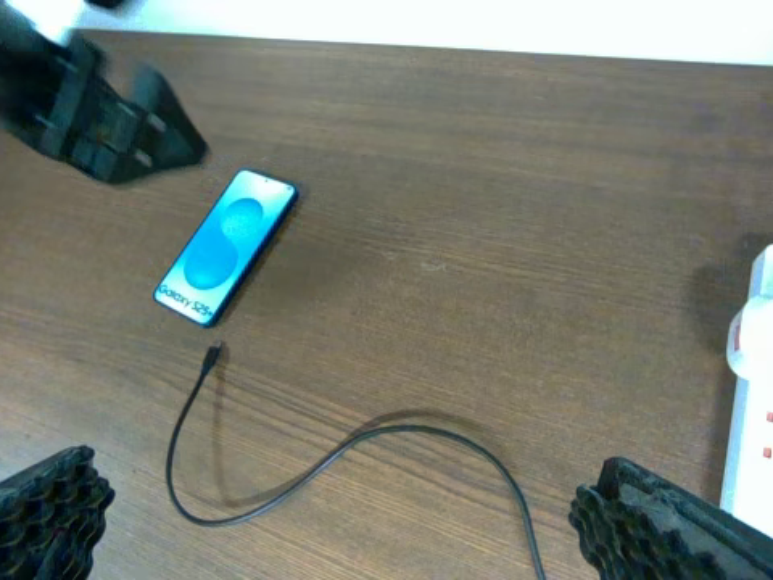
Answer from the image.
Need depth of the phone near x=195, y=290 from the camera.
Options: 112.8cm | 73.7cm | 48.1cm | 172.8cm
48.1cm

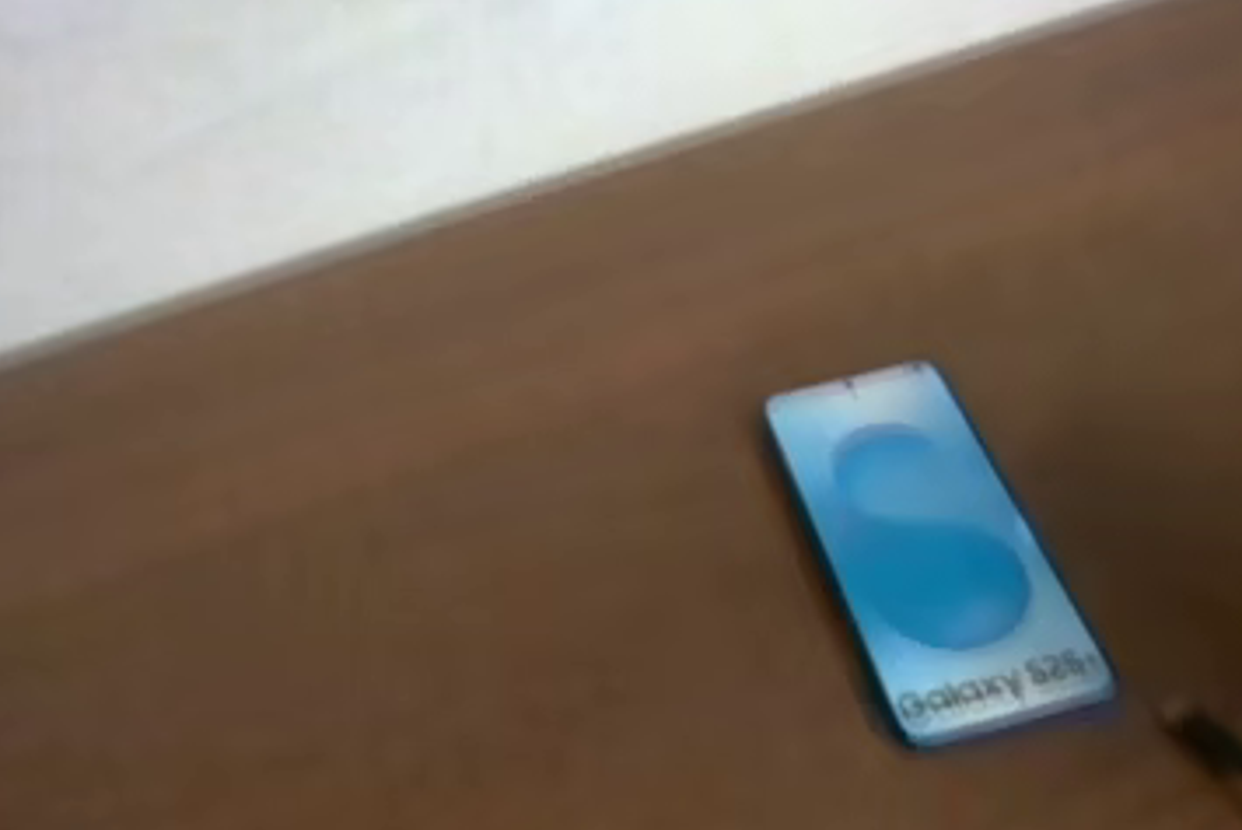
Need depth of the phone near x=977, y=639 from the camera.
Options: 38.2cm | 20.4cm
38.2cm

